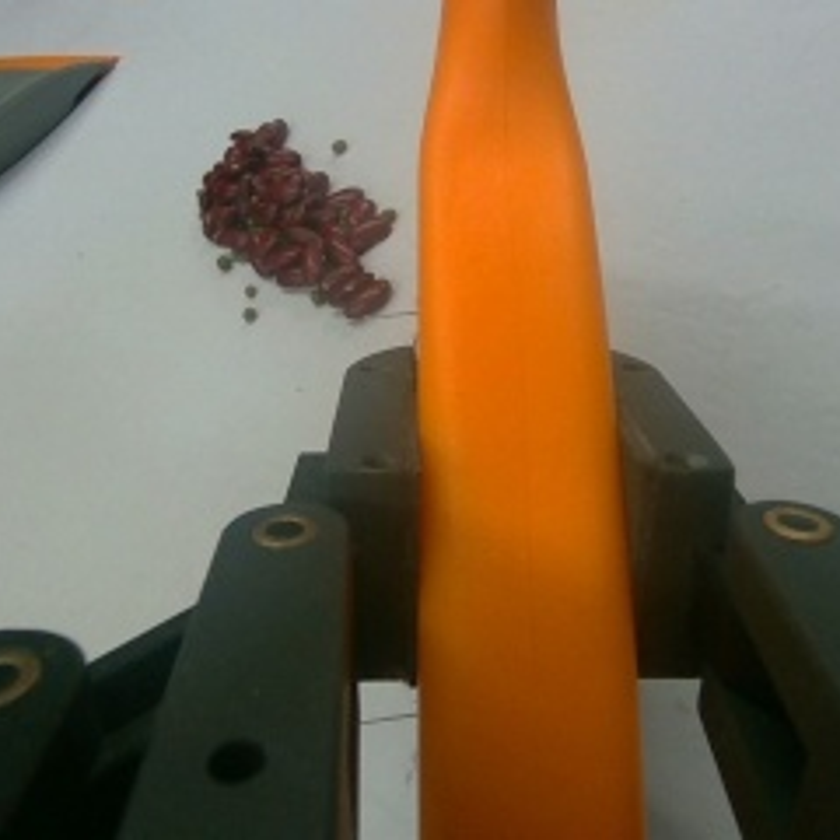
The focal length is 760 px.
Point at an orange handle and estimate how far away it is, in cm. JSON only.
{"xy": [530, 750], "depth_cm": 7.4}
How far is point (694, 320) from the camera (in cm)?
18.3
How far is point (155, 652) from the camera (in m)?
0.069
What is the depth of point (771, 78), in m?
0.211
